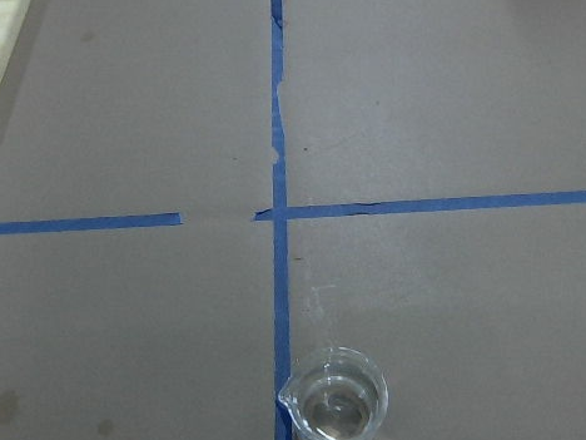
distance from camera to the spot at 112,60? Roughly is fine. 51 centimetres.
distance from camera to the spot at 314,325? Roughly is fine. 37 centimetres.
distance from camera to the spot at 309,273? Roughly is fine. 39 centimetres.
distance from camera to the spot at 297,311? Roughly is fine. 37 centimetres.
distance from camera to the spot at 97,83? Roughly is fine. 50 centimetres.
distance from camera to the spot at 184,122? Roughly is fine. 47 centimetres.
